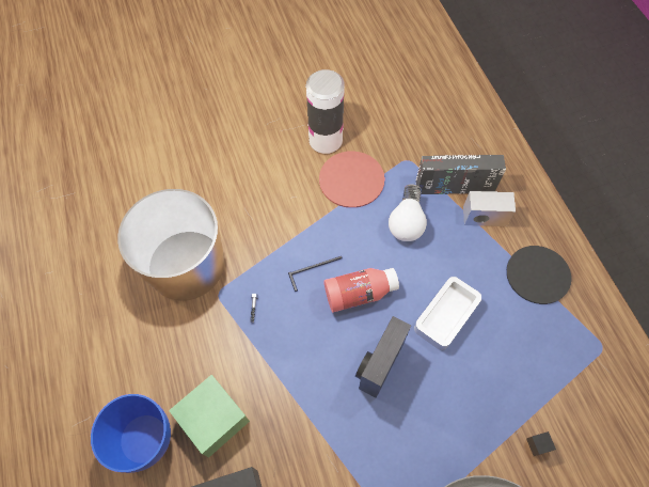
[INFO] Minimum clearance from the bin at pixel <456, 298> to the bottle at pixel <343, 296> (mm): 45
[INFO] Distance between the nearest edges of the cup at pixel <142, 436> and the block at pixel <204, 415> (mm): 5
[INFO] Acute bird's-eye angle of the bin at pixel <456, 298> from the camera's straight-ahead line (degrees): 39
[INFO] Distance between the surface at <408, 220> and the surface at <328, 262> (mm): 127
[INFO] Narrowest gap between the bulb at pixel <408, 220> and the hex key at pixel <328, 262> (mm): 78
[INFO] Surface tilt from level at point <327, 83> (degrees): 0
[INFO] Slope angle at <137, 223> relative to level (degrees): 86
